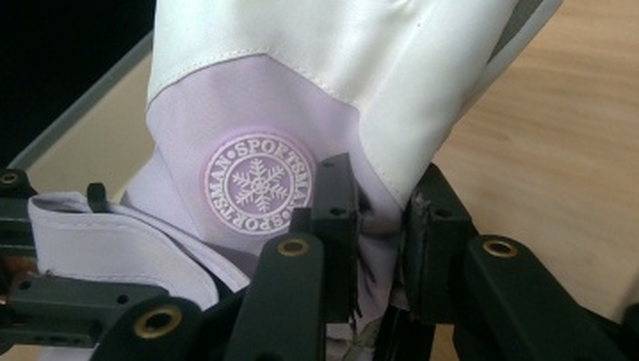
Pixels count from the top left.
viewer distance to pixel (371, 230) = 0.10 m
pixel (435, 109)–pixel (212, 77) distance = 0.05 m
pixel (331, 221) depth from viewpoint = 0.07 m
